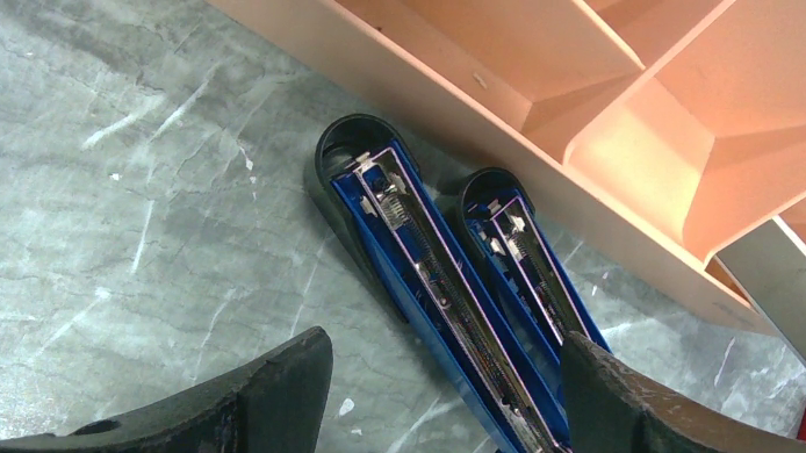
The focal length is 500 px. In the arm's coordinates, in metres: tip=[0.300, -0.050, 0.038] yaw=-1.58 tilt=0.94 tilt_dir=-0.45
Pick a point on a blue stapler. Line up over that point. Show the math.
Blue stapler: at (474, 281)
Going straight down, the gripper lands at: (422, 333)
Error right in the image ≈ 0.015 m
Error up in the image ≈ 0.016 m
Image right, in the arm's axes = (cos(yaw), sin(yaw)) = (cos(-1.58), sin(-1.58)) = (-0.009, -1.000)
Image up, in the arm's axes = (-sin(yaw), cos(yaw)) = (1.000, -0.009)
Move = error right × image right + error up × image up = 0.015 × (-0.009, -1.000) + 0.016 × (1.000, -0.009) = (0.016, -0.015) m
New position = tip + move = (0.300, -0.050) + (0.016, -0.015) = (0.316, -0.065) m
Distance to move = √(0.016² + (-0.015)²) = 0.022 m
Lined up already (within 0.02 m)? 0.022 ≥ 0.02, so no
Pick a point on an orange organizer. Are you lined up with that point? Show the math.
Orange organizer: at (682, 124)
Going straight down, the gripper lands at: (422, 333)
Error right in the image ≈ 0.106 m
Error up in the image ≈ 0.077 m
Image right, in the arm's axes = (cos(yaw), sin(yaw)) = (cos(-1.58), sin(-1.58)) = (-0.009, -1.000)
Image up, in the arm's axes = (-sin(yaw), cos(yaw)) = (1.000, -0.009)
Move = error right × image right + error up × image up = 0.106 × (-0.009, -1.000) + 0.077 × (1.000, -0.009) = (0.076, -0.107) m
New position = tip + move = (0.300, -0.050) + (0.076, -0.107) = (0.376, -0.157) m
Distance to move = √(0.076² + (-0.107)²) = 0.131 m
Lined up (within 0.02 m)? 0.131 ≥ 0.02, so no
